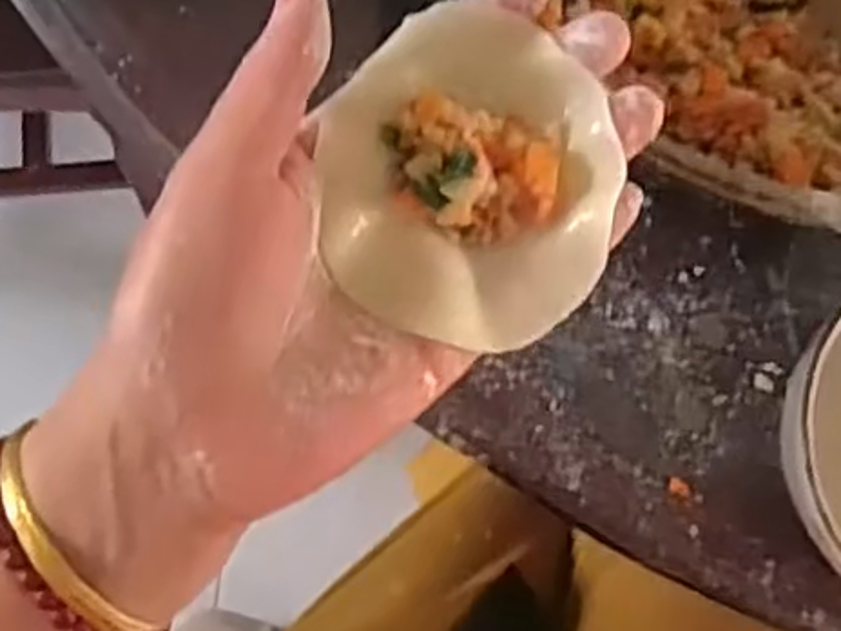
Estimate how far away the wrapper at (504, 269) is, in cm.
27.2
